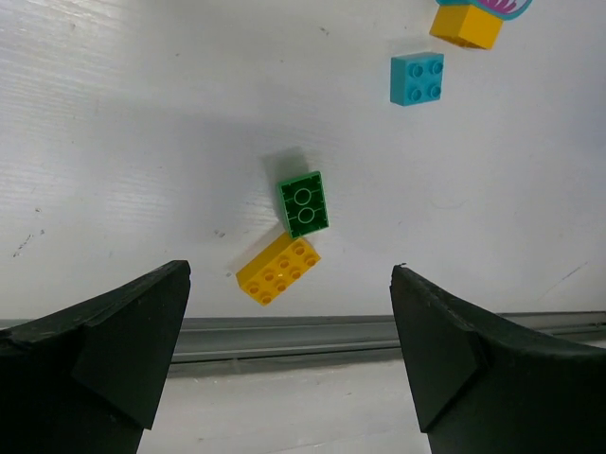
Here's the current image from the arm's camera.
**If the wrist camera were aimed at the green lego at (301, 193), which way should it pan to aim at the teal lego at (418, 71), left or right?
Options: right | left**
right

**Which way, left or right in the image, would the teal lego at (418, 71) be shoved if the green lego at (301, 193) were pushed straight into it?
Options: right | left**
right

